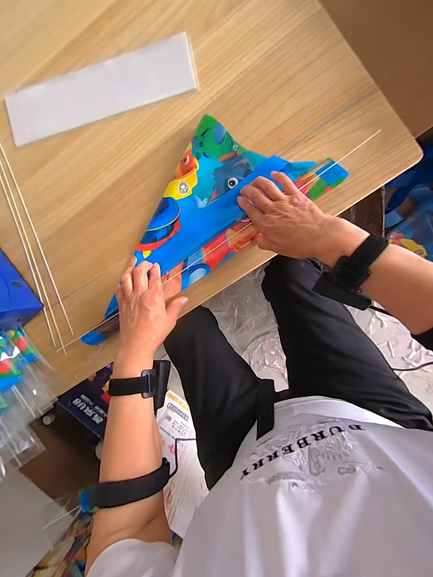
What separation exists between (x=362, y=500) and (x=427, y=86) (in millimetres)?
671

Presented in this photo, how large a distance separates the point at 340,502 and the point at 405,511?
0.039 metres

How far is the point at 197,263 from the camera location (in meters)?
0.377

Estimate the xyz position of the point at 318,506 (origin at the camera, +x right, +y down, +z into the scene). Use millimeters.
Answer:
(77, 165, 169)

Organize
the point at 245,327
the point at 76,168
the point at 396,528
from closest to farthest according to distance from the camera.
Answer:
1. the point at 396,528
2. the point at 76,168
3. the point at 245,327

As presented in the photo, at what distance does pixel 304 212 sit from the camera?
0.978 feet

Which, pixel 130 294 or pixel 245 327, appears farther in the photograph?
pixel 245 327

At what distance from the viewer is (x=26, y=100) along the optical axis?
1.345 ft

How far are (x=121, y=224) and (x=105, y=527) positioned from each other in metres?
0.409

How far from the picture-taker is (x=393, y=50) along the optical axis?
446 millimetres

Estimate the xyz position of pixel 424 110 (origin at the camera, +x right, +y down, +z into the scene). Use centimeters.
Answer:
(41.5, -35.5, 44.5)

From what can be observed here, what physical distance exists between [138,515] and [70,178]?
1.693ft

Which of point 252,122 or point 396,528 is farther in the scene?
point 252,122

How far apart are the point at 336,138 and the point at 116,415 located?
51.7cm

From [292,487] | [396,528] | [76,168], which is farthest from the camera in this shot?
[76,168]

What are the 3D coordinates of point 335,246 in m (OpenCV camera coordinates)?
(0.140, -0.050, 0.263)

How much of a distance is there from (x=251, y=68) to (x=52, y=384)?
0.661 m

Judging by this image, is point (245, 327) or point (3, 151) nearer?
point (3, 151)

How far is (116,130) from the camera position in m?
0.396

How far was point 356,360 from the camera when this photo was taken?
356 mm

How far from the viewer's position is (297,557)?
0.150 meters

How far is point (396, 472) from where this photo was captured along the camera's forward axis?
0.533 feet

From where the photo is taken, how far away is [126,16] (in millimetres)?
391
